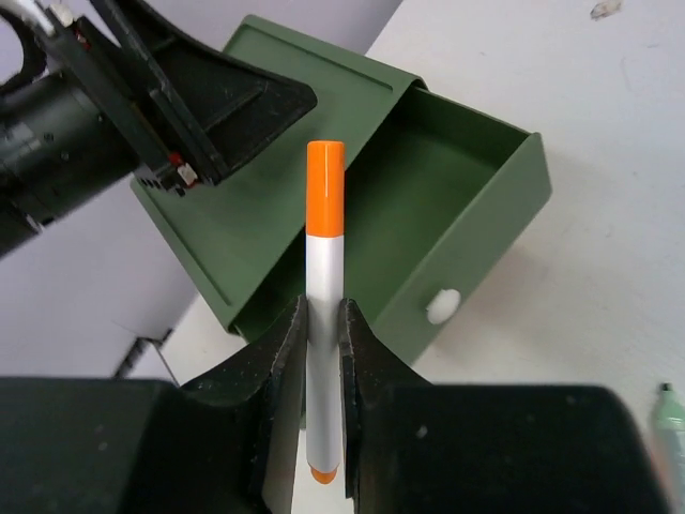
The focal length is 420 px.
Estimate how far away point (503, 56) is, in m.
0.47
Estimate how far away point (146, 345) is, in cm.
65.3
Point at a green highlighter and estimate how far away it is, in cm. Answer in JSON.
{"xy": [669, 414], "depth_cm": 29.4}
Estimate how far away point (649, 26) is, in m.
0.39
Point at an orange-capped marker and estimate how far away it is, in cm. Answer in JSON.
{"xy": [324, 154], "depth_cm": 13.6}
